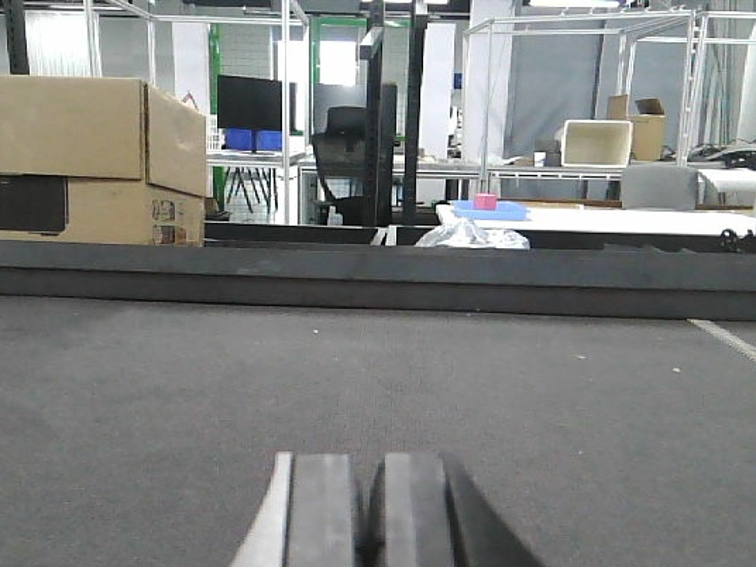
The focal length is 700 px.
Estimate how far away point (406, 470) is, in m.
0.105
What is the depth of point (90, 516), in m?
0.433
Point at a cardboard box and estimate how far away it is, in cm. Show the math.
Location: (26, 155)
Endpoints: (59, 239), (62, 78)
Size in the image = √((62 - 59)² + (239 - 78)²) = 161 px
True size ≈ 21.0 cm
Distance from the camera = focal length · true size / size in the image = 700 · 21.0 / 161 = 91.3 cm
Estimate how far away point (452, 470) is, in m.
0.110
